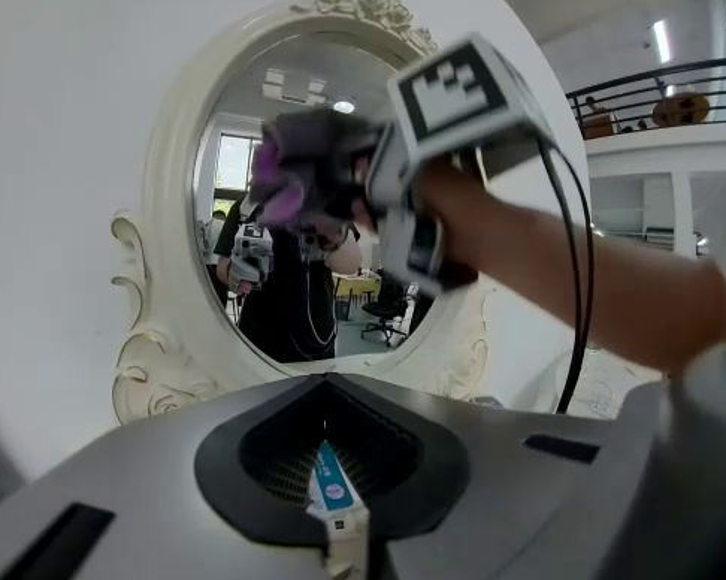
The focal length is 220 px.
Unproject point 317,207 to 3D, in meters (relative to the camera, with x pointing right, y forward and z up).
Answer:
(-0.046, 0.220, 0.086)

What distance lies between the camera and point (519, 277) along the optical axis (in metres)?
0.156

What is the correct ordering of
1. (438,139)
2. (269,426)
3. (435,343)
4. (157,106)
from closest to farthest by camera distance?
1. (269,426)
2. (438,139)
3. (157,106)
4. (435,343)

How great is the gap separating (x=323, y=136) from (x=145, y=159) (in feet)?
0.612

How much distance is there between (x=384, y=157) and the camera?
132mm

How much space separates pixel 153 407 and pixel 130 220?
219mm

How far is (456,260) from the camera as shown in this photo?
0.572 feet

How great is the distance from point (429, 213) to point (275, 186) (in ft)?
0.481

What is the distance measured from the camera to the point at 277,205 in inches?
8.03

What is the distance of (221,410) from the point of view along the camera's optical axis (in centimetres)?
6.7

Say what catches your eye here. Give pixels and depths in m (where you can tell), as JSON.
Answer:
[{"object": "cloth", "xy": [302, 172], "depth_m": 0.191}, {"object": "mirror", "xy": [280, 320]}]

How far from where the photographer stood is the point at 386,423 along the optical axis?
73 mm

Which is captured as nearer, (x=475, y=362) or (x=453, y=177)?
(x=453, y=177)

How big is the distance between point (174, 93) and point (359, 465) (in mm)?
349

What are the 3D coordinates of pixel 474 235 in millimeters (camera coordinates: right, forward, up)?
(79, 152, 37)

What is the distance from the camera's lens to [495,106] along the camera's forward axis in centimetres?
8.4

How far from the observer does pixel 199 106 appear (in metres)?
0.154

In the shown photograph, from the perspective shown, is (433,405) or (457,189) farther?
(457,189)
